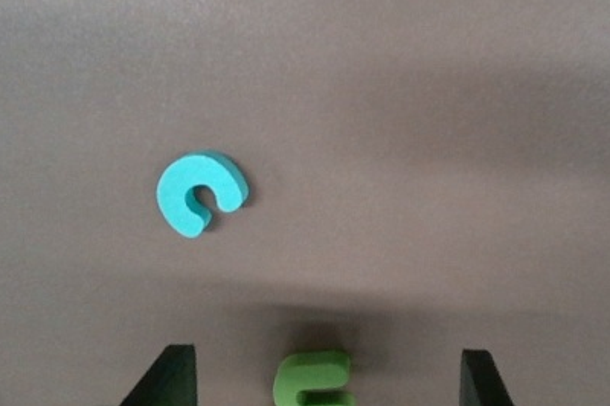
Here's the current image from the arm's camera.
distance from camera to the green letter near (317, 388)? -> 0.19m
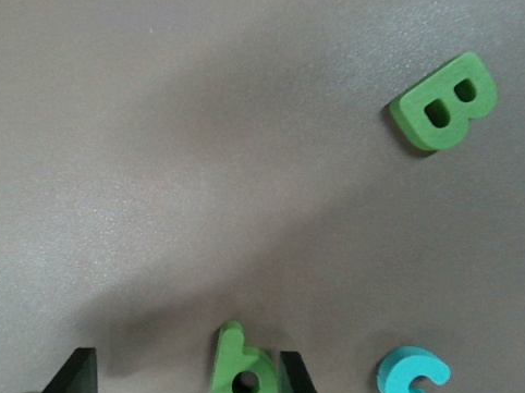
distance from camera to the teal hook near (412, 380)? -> 0.16m
